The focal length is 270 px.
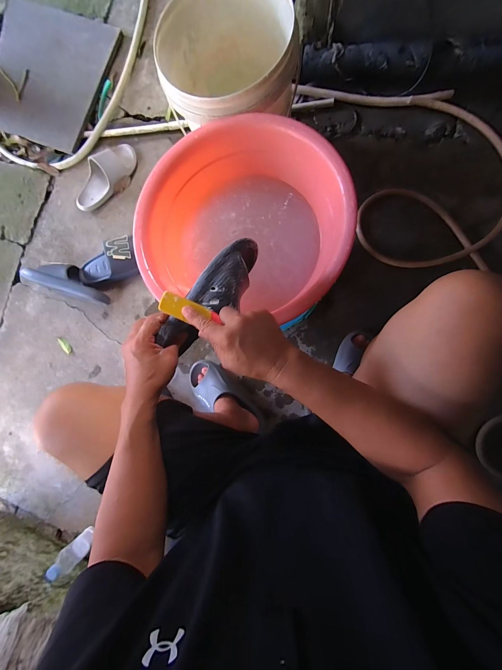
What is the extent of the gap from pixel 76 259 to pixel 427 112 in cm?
123.1

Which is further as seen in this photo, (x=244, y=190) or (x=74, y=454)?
(x=244, y=190)

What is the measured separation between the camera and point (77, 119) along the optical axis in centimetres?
98.4

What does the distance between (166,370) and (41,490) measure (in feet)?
2.894

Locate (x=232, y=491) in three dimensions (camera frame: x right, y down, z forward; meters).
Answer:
(-0.025, 0.212, 0.368)

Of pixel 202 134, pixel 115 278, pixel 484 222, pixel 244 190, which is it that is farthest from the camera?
pixel 115 278

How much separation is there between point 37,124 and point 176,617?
1454mm

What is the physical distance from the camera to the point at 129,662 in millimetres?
217

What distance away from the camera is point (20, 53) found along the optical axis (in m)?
0.989

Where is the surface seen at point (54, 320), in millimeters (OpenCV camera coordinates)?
(-707, -51, 974)

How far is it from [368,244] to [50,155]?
1191 millimetres

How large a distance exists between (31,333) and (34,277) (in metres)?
0.233

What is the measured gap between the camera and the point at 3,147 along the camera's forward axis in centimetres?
102.6

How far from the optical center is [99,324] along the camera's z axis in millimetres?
953

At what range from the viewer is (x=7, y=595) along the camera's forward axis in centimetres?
70.7

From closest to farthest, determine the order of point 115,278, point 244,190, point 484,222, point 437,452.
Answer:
point 437,452 → point 244,190 → point 484,222 → point 115,278

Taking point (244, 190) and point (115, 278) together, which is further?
point (115, 278)

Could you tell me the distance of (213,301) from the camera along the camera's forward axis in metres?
0.445

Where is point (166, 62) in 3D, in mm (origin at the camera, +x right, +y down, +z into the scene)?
(-200, -645, 641)

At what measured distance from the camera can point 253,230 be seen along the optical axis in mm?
667

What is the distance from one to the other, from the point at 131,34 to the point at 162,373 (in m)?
1.325

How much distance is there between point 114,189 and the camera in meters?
0.962

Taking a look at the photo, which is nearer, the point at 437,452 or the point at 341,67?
the point at 437,452
